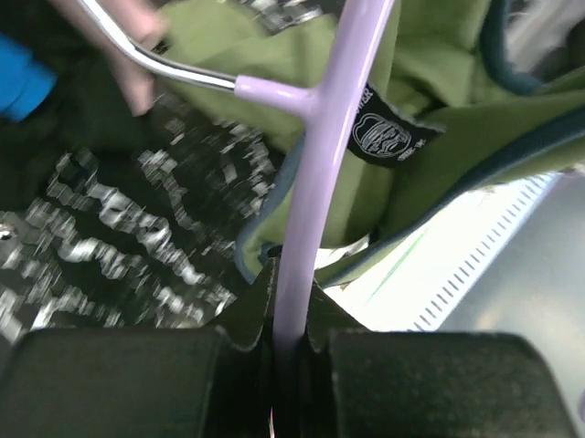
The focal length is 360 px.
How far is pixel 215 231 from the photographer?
0.396 meters

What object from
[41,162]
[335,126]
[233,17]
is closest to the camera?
[335,126]

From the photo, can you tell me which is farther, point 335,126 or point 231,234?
point 231,234

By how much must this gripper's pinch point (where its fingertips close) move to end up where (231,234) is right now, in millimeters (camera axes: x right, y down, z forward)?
(-67, -6, 249)

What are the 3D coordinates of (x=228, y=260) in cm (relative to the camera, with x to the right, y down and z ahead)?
(-7.3, 4.2, 39.4)

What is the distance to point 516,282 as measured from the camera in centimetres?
43.2

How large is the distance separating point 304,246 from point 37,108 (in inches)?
14.75

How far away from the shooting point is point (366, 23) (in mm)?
63

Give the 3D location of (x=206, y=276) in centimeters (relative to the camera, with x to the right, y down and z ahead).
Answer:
(-9.6, 5.9, 38.8)

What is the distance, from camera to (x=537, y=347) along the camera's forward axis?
1.388ft

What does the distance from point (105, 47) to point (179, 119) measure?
9.9 centimetres

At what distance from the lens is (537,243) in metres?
0.444

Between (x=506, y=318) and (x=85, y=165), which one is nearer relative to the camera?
(x=85, y=165)

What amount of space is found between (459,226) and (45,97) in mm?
466

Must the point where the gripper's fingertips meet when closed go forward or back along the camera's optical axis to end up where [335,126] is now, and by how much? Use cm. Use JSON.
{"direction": "back", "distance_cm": 8.0}

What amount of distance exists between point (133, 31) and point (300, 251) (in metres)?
0.368

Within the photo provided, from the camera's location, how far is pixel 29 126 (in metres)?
0.336

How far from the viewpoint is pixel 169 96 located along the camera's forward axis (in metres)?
0.411

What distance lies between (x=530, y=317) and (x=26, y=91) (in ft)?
1.936

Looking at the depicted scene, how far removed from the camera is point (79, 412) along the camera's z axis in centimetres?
2.9

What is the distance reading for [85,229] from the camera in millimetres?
379

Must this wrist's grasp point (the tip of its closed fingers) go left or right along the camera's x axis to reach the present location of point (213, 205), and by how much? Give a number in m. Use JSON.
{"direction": "left", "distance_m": 0.088}

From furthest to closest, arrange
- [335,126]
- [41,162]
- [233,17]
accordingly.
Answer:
1. [233,17]
2. [41,162]
3. [335,126]

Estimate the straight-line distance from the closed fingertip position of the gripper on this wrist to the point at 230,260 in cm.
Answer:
25.5

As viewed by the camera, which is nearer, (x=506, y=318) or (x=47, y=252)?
(x=47, y=252)

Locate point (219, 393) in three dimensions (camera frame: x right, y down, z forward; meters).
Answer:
(-0.007, 0.016, 0.034)

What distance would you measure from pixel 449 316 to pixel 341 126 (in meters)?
0.408
